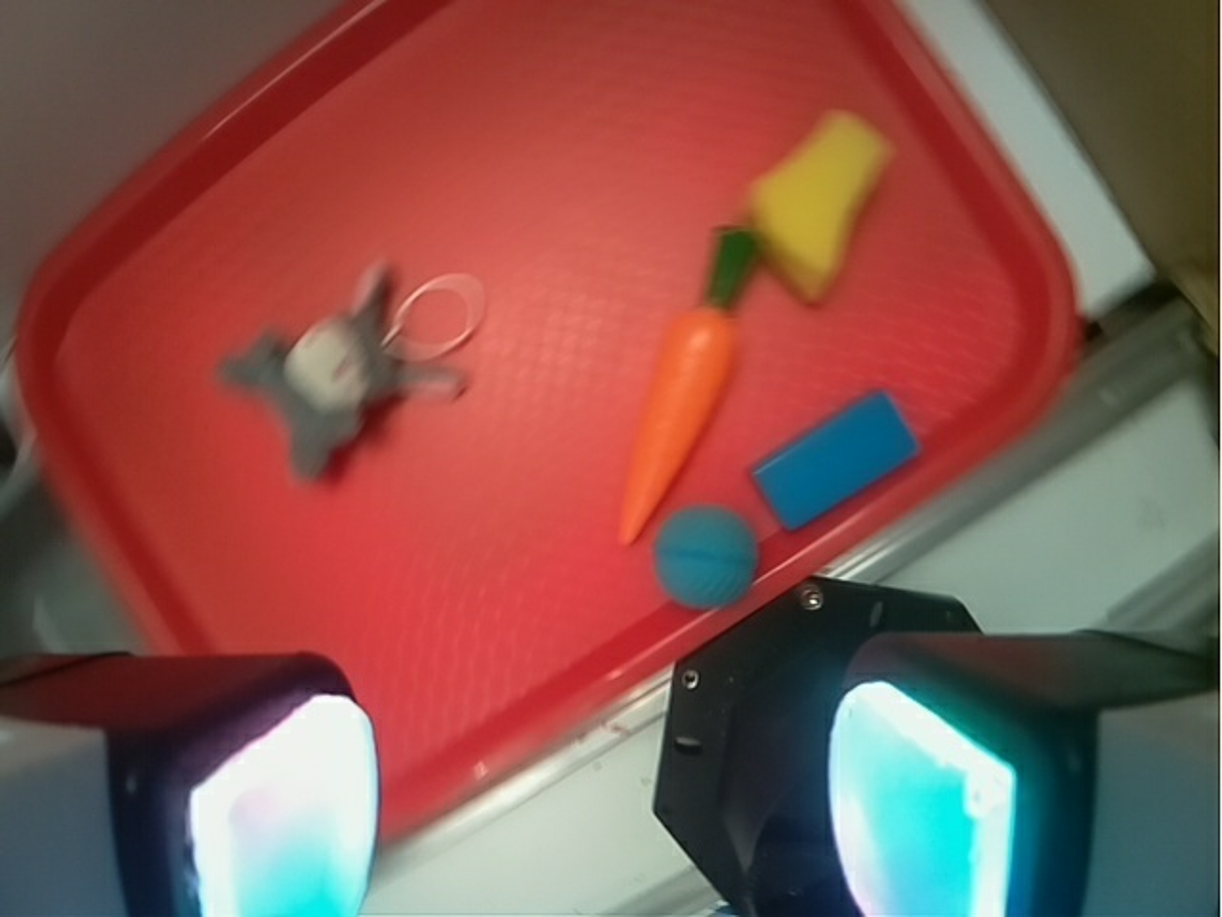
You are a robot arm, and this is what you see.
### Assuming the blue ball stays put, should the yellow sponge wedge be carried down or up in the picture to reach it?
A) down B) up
A)

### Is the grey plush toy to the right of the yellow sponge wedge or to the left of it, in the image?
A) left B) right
A)

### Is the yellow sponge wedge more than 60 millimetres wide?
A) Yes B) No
B)

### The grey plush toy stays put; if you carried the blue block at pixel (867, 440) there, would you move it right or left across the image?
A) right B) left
B)

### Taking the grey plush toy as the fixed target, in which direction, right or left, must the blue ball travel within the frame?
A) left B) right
A)

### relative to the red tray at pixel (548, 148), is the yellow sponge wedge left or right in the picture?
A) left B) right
B)

